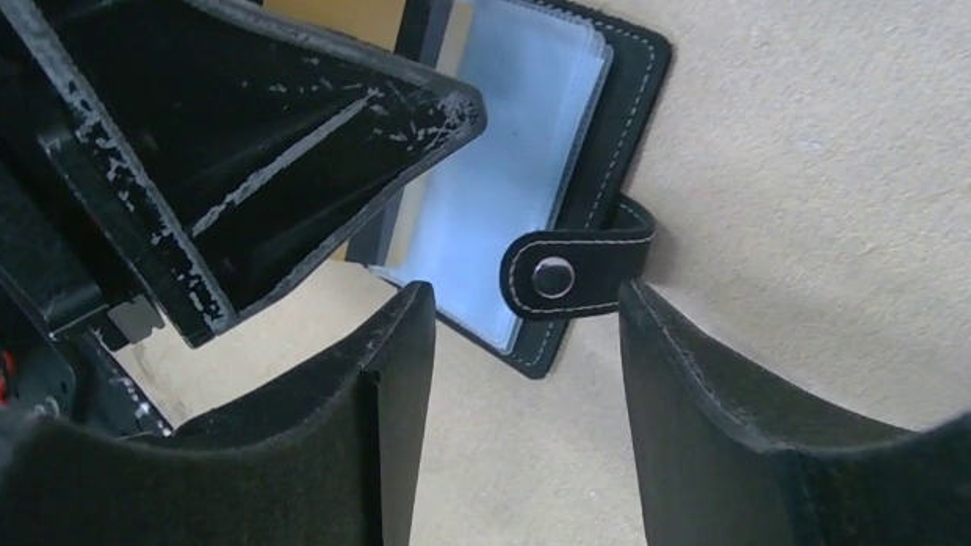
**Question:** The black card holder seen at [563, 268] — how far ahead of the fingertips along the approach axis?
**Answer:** 0.3 inches

